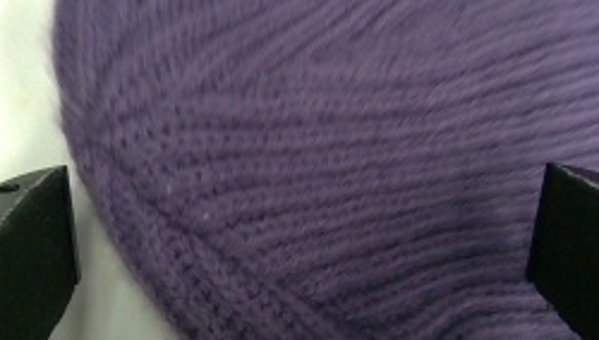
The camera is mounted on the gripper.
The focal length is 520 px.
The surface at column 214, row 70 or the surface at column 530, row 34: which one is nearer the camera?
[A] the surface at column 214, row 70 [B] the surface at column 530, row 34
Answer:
A
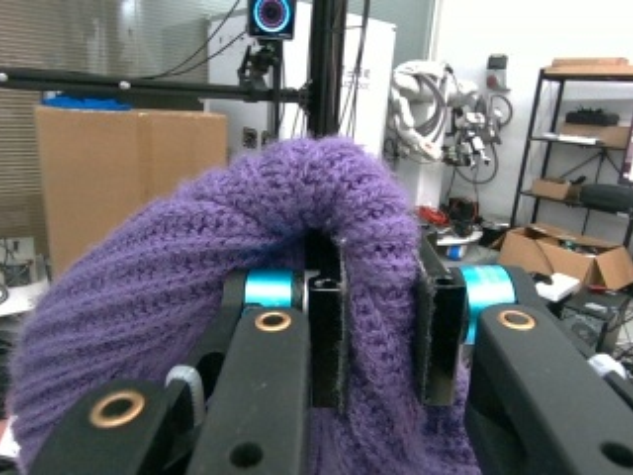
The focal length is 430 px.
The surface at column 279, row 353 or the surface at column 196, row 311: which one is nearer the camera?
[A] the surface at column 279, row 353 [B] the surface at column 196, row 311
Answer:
A
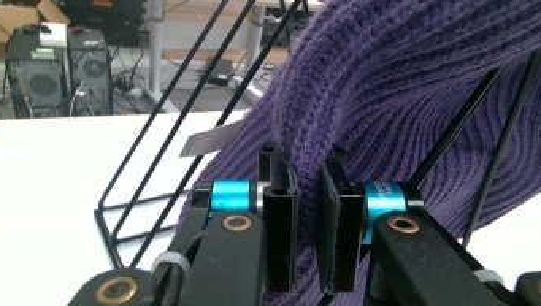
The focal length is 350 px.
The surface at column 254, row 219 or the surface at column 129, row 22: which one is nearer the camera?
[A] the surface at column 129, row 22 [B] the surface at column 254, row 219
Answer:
B
